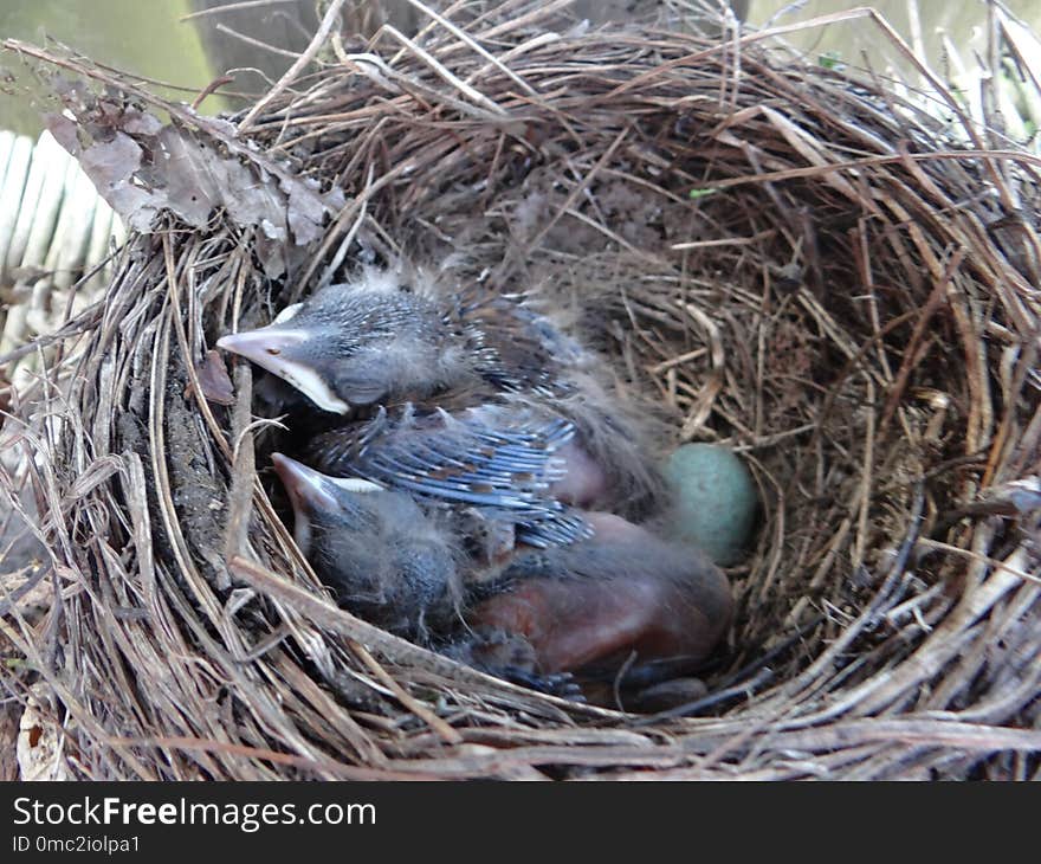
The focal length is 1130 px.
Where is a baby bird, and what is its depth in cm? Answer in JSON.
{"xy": [509, 594], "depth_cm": 20.3}
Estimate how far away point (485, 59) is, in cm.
24.3
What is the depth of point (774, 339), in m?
0.26
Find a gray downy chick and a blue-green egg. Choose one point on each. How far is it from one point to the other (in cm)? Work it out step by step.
Gray downy chick: pixel (456, 368), depth: about 22.1 cm
Blue-green egg: pixel (713, 500), depth: about 23.6 cm
Gap in the image plane: about 5.9 cm
Depth gap = 23.6 - 22.1 = 1.5 cm
Straight-line distance = sqrt(gap in the image plane^2 + depth gap^2) = sqrt(5.9^2 + 1.5^2) = 6.1 cm
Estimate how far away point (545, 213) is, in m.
0.26
